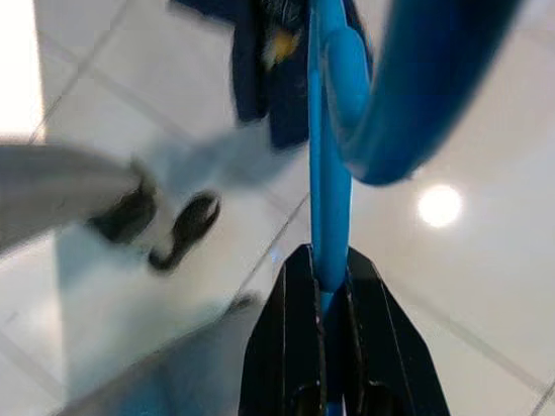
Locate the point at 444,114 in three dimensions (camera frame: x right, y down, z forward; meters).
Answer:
(0.027, -0.015, 0.066)

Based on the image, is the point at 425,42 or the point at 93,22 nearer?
the point at 425,42

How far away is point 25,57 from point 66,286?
0.52 meters

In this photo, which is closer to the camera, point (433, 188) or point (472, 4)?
point (472, 4)

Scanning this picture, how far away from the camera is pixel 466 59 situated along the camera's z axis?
0.06 m

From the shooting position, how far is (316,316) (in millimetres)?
76

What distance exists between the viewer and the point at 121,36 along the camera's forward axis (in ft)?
2.90

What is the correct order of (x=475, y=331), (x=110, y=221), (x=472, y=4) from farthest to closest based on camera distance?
(x=475, y=331)
(x=110, y=221)
(x=472, y=4)

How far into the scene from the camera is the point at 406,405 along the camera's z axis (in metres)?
0.06

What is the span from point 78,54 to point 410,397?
1.02 metres

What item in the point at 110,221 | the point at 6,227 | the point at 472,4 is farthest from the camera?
the point at 110,221

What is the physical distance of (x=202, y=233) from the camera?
80.5 cm

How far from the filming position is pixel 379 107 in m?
0.07

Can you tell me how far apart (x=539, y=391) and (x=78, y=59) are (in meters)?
1.13

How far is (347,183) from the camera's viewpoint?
0.08 metres

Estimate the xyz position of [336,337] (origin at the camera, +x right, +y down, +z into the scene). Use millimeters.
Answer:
(12, 26, 81)

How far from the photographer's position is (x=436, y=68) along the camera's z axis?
2.48 inches

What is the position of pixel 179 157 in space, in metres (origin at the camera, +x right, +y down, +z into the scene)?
(-0.201, -0.105, 0.845)

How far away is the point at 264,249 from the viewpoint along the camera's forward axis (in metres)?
0.80

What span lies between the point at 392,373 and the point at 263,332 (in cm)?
2.3

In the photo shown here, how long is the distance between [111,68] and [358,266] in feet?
3.06

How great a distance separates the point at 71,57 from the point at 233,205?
0.50 metres

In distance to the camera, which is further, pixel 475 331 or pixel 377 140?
pixel 475 331
